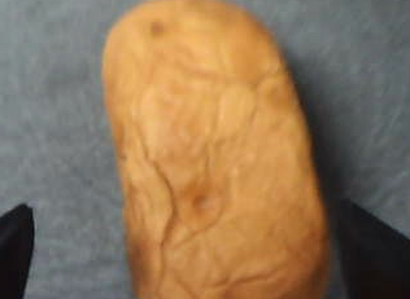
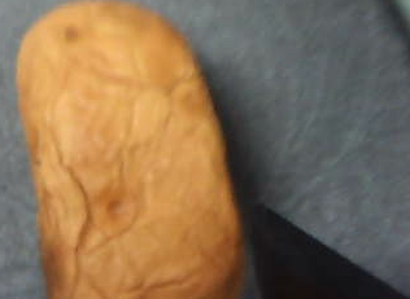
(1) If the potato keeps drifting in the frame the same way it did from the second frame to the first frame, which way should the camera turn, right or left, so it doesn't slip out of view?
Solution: right
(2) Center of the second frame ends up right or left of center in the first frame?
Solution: right
